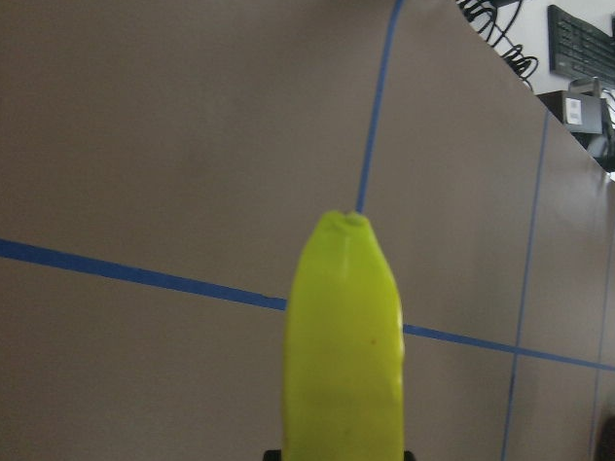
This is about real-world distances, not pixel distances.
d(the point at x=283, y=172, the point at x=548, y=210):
62.9 centimetres
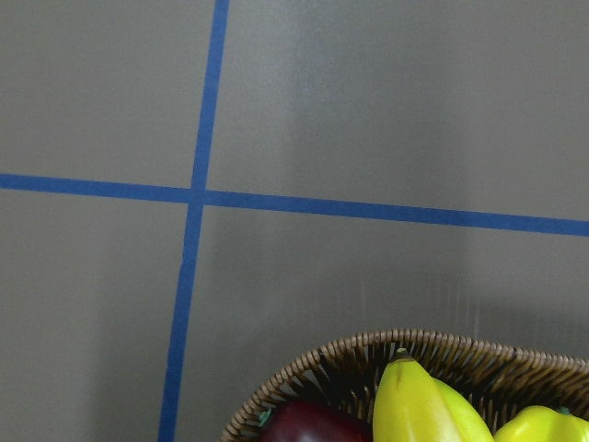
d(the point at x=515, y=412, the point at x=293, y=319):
14.4 centimetres
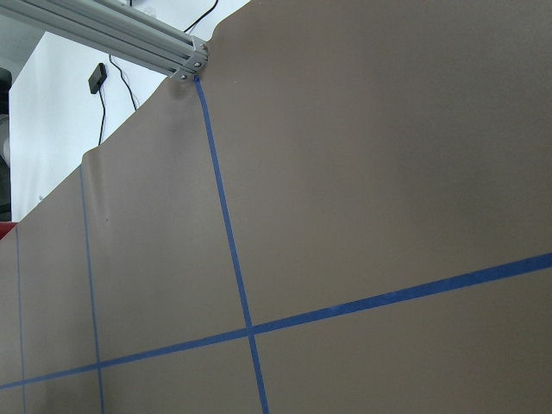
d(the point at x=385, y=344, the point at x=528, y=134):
21.3 centimetres
